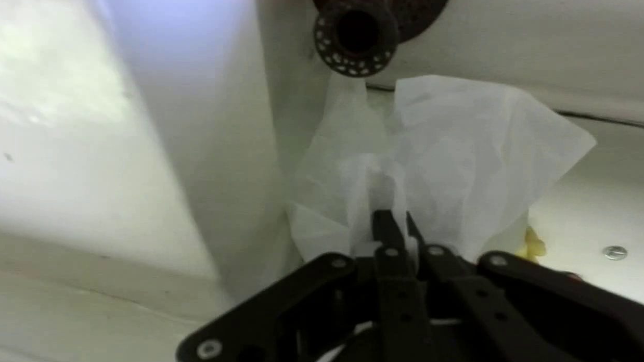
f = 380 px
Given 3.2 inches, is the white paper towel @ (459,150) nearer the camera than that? Nope
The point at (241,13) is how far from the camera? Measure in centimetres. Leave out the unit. 11.9
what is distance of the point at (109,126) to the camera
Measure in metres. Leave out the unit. 0.087
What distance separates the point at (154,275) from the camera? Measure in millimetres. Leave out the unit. 140
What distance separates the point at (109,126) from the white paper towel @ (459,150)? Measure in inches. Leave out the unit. 5.3
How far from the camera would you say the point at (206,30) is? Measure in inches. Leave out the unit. 4.0
